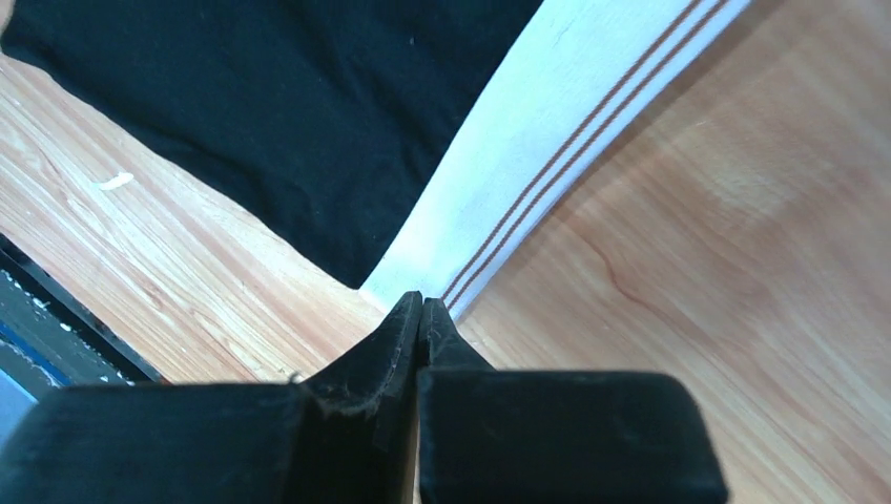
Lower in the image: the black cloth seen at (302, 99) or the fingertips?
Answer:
The fingertips
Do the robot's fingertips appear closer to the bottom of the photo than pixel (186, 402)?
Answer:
Nope
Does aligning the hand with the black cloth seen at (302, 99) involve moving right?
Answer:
Nope
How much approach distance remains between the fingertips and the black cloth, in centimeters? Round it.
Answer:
6 cm
